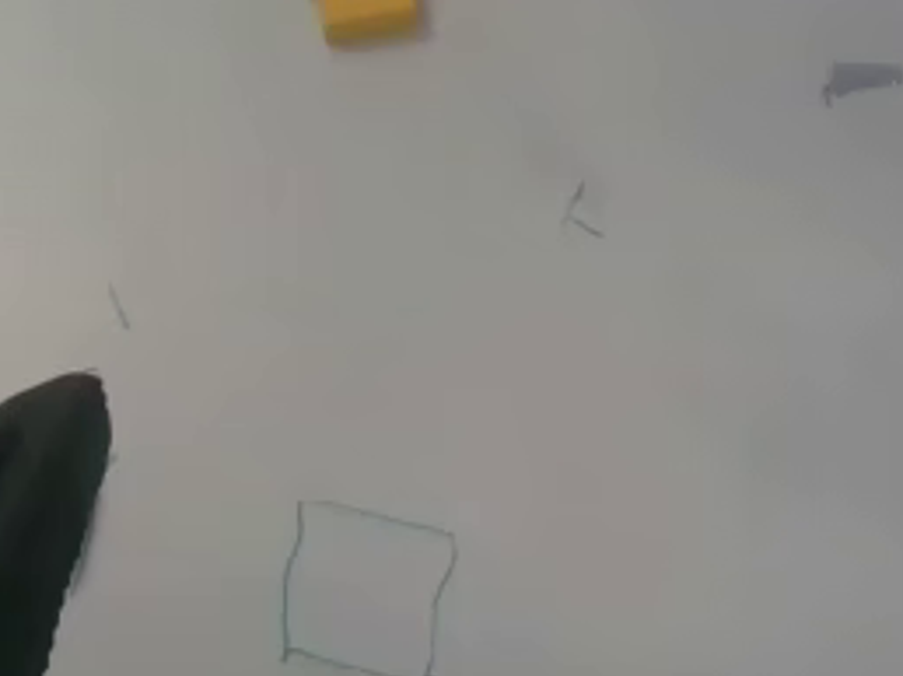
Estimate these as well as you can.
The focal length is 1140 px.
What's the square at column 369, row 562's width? I'd estimate 1.9 inches.
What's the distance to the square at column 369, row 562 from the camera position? 13.9 inches.
